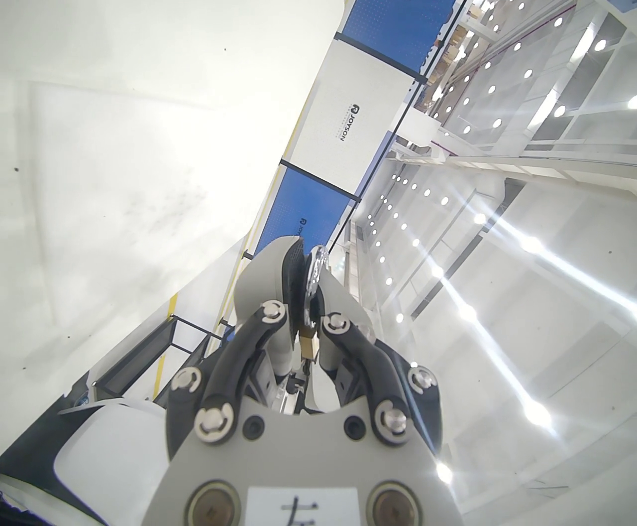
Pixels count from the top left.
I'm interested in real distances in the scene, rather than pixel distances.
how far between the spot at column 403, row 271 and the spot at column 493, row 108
The real-world distance between the spot at column 403, row 271 and the spot at column 493, row 108 is approximately 670cm.

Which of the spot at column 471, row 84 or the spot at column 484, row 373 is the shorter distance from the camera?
Comparing the spot at column 471, row 84 and the spot at column 484, row 373, the smaller distance from the camera belongs to the spot at column 484, row 373.

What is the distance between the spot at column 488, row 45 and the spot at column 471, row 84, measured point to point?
distance from the spot at column 488, row 45 to the spot at column 471, row 84 is roughly 158cm

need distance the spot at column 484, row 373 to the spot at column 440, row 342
The segment joining the spot at column 484, row 373 and the spot at column 440, row 342 has a length of 162cm.

